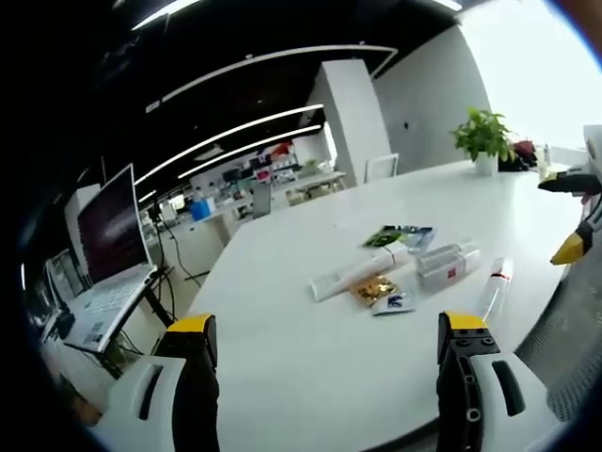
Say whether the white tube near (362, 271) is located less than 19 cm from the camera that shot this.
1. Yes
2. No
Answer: 2
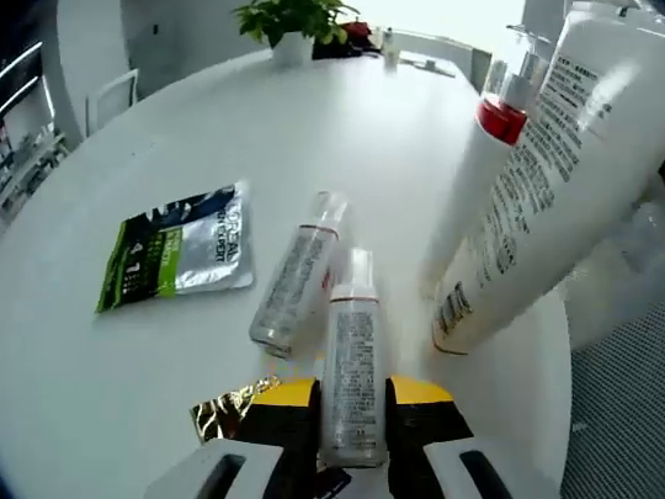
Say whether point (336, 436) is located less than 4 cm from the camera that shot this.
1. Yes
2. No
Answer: 2
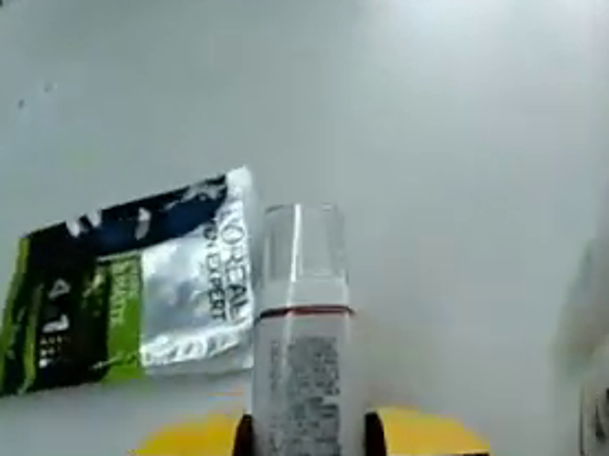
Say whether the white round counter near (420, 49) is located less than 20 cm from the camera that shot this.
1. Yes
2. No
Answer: 2
